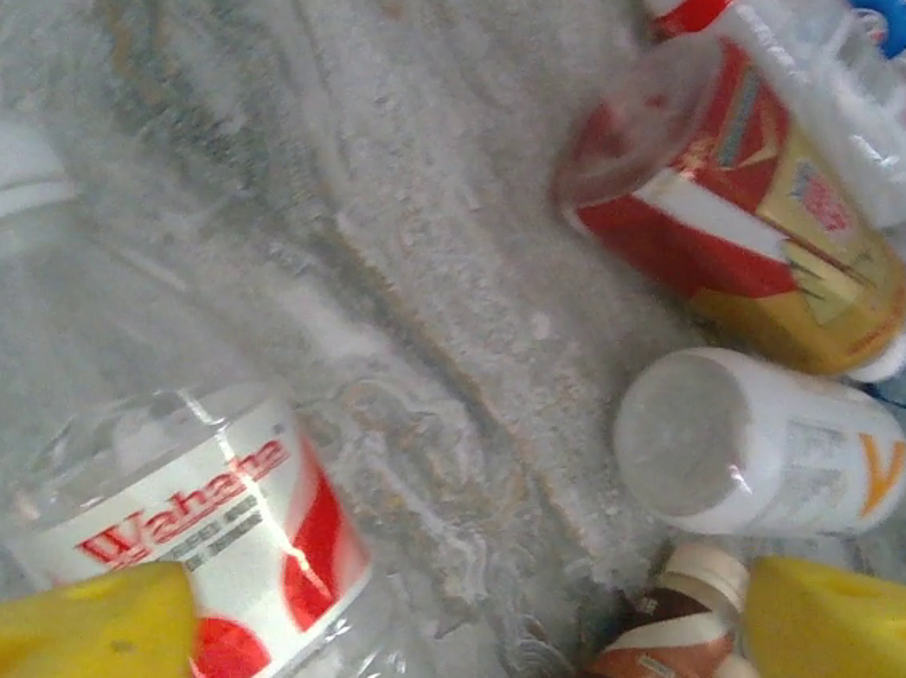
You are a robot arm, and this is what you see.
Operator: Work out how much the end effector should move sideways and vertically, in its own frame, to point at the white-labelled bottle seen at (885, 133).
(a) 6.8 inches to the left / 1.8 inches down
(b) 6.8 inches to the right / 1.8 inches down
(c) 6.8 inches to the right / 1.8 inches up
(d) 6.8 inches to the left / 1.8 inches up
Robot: (c)
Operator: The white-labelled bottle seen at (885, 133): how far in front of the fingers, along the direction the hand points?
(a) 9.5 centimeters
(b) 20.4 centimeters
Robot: (b)
